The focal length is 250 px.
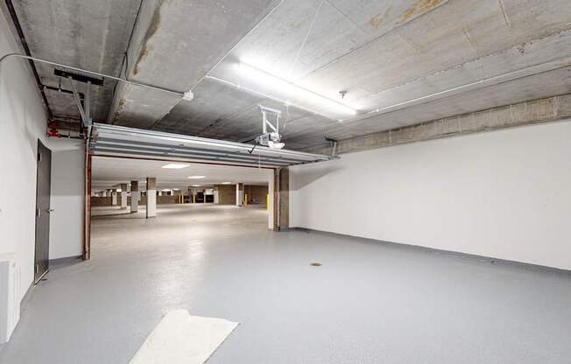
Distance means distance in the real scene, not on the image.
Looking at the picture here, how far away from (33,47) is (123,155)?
300 cm

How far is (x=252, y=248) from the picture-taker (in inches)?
202

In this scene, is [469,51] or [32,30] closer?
[32,30]

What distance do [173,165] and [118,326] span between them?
6.61m

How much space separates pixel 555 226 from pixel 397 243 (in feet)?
7.66

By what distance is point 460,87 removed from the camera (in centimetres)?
302

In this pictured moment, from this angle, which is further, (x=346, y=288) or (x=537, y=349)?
(x=346, y=288)

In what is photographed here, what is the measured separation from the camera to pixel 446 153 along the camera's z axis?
4.59 meters

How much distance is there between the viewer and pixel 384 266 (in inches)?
153

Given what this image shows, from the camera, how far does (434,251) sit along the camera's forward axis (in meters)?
4.66

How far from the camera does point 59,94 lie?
10.5 ft

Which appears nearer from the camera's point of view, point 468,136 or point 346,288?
point 346,288

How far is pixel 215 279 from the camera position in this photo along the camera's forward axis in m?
3.30

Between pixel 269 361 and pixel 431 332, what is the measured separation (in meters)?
1.36

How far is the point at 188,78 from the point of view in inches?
88.0

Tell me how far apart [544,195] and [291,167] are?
538 cm

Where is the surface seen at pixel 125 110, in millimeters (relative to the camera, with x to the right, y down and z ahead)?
(-1938, -866, 3016)

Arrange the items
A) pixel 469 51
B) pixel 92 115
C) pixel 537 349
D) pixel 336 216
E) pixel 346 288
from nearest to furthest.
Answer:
1. pixel 537 349
2. pixel 469 51
3. pixel 346 288
4. pixel 92 115
5. pixel 336 216

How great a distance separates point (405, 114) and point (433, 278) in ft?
8.54

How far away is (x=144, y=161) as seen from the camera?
6.61 m

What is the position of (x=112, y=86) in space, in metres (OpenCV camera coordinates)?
(-2.09, -1.16, 3.01)

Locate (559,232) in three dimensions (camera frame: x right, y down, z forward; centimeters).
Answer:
(384, 71, 349)

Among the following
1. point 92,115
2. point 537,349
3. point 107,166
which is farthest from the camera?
point 107,166
